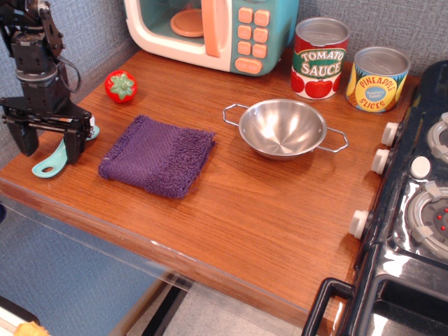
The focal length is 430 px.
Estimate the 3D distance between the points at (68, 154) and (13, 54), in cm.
11.8
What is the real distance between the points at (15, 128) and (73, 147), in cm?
6.6
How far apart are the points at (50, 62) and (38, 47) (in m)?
0.03
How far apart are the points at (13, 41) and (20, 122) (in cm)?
9.9
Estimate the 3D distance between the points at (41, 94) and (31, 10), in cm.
9.6
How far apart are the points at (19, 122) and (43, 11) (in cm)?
13.7
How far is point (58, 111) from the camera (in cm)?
45.5
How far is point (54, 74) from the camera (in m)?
0.43
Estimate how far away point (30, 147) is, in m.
0.49
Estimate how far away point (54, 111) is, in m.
0.45
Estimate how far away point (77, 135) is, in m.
0.46
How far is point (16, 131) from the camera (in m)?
0.47
